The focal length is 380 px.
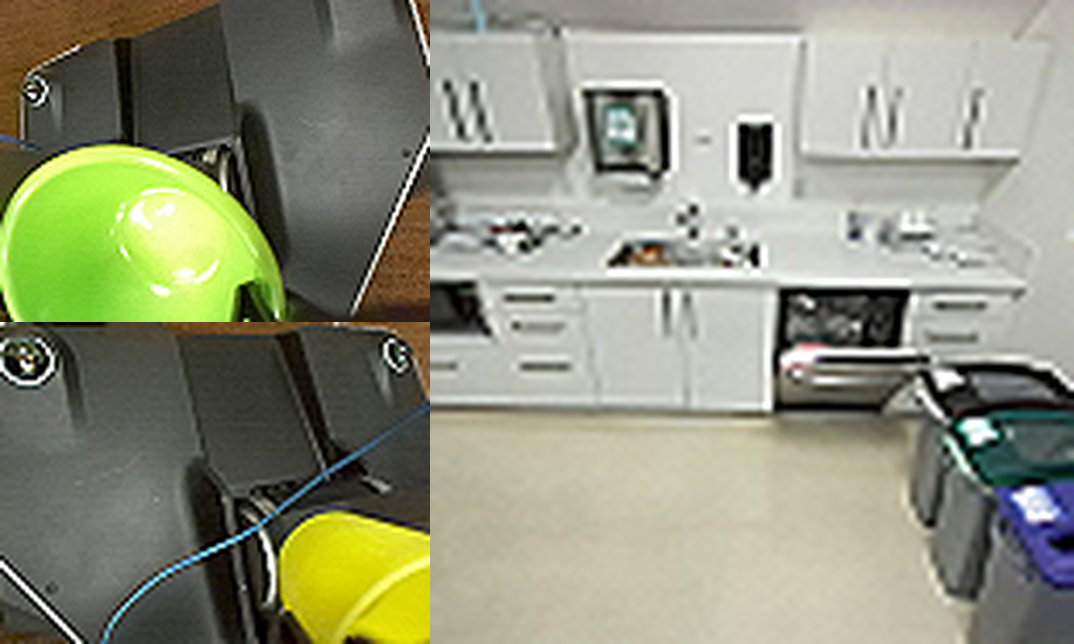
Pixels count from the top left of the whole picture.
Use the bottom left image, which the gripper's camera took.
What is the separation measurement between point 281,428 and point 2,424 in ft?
1.118

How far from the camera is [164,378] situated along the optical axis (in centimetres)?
45.4

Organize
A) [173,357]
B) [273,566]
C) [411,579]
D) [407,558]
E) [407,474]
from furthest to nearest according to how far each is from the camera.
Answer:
1. [407,474]
2. [173,357]
3. [273,566]
4. [411,579]
5. [407,558]

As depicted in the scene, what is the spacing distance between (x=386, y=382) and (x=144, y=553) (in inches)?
18.01

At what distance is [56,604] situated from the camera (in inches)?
14.43

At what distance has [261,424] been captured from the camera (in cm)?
52.3

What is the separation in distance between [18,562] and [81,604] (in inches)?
2.75

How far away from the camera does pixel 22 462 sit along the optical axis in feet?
1.267

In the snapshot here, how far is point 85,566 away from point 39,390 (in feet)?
0.618

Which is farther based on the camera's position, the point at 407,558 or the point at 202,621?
the point at 202,621

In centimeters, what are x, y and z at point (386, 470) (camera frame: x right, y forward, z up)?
(25.4, 54.9, 1.9)

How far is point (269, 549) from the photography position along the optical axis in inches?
13.62

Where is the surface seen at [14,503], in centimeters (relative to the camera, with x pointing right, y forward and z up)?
(-19.3, 37.6, -2.0)

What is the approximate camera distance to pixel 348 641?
95mm

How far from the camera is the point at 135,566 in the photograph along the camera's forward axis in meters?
0.394

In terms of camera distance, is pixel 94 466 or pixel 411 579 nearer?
pixel 411 579

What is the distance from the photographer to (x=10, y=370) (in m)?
0.388

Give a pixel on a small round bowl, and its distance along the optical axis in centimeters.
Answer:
(427, 587), 17.0 centimeters
